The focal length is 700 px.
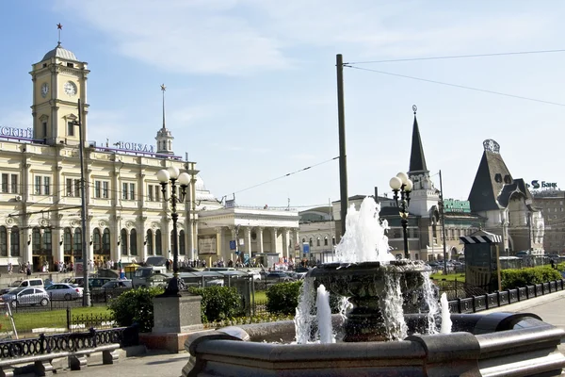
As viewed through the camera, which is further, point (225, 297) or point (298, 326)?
point (225, 297)

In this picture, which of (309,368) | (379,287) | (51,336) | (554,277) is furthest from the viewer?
(554,277)

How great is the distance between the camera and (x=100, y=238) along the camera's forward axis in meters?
72.3

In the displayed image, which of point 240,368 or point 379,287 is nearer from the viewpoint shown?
point 240,368

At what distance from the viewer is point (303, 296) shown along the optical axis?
1145 cm

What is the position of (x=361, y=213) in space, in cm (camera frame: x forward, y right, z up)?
(1166, 130, -41)

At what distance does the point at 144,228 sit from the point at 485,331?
224ft

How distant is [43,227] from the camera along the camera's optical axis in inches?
2564

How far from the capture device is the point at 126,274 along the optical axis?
50.6m

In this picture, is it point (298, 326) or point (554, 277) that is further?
point (554, 277)

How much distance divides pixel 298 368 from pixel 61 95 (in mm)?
67979

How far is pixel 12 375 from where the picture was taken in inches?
505

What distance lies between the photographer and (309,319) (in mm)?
11828

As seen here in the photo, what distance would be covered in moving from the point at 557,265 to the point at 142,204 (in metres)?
46.7

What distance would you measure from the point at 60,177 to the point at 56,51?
13449mm

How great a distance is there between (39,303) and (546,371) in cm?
3107

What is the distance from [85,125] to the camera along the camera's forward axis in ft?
236

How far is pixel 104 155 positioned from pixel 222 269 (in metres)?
26.1

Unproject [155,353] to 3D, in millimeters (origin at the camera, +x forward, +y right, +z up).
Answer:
(15469, -2779, -3627)

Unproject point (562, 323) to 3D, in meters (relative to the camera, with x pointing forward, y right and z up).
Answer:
(17.72, 7.04, -3.40)

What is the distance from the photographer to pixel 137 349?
15.6 metres

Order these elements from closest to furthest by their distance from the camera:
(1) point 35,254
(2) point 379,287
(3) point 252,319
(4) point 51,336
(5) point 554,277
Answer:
(2) point 379,287, (4) point 51,336, (3) point 252,319, (5) point 554,277, (1) point 35,254

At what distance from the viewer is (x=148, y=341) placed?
15.9m
